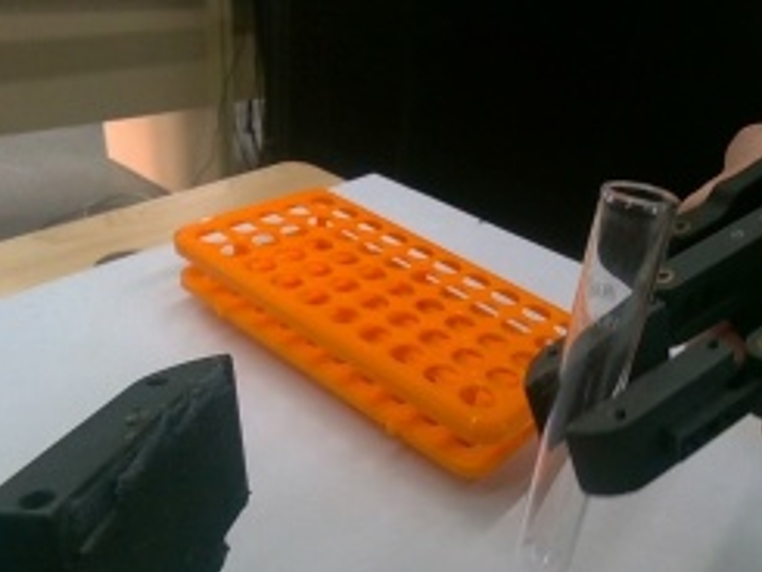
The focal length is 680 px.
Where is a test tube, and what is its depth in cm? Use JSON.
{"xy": [636, 206], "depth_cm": 12.3}
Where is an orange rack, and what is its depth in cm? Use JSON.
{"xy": [418, 334], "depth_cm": 35.8}
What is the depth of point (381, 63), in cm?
134.9
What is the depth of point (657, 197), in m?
0.124
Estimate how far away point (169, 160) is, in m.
1.960
